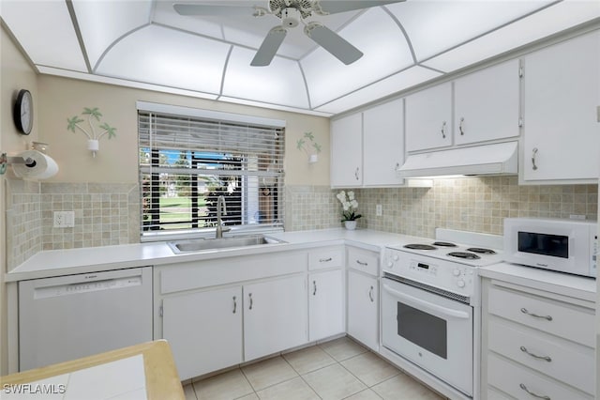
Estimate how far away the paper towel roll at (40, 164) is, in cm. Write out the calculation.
Endpoints: (11, 165), (58, 165)
True span ≈ 24.8 cm
Span in pixels = 58 - 11 = 47 px
Focal length ≈ 310 px
Depth = focal length * true span / span in pixels = 310 * 24.8 / 47 = 163.6 cm
